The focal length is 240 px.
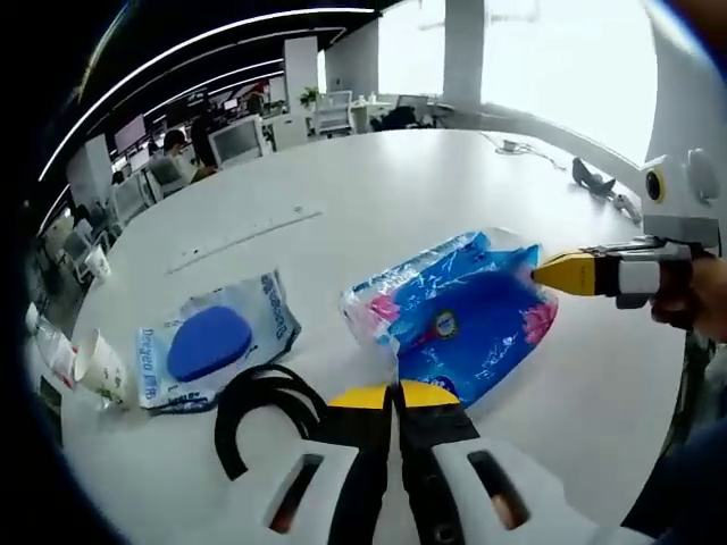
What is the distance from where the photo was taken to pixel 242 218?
1.245 ft

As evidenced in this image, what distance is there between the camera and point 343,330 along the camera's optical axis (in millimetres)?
216

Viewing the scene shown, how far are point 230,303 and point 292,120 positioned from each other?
9.663 ft

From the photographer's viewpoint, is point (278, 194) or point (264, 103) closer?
point (278, 194)

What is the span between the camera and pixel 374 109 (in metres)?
2.491

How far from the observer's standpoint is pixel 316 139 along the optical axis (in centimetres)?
255.0

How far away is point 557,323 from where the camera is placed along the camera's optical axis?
21.2 cm

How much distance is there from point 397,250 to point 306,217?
16.9 centimetres

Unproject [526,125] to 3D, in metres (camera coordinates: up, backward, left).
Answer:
(1.388, -1.558, -1.258)

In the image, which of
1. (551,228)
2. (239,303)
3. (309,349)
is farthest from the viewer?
(551,228)

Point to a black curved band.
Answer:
(260,403)

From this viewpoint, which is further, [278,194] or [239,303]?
[278,194]

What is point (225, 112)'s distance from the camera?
2.915 metres

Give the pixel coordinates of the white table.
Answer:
(374, 194)

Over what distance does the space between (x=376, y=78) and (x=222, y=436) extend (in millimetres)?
4692

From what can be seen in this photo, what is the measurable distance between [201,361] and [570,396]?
1.143 ft

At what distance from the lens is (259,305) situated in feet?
0.735

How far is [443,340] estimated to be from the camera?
0.139 m

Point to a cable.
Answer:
(515,145)

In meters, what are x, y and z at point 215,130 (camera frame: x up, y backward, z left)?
(1.224, -1.297, 1.398)
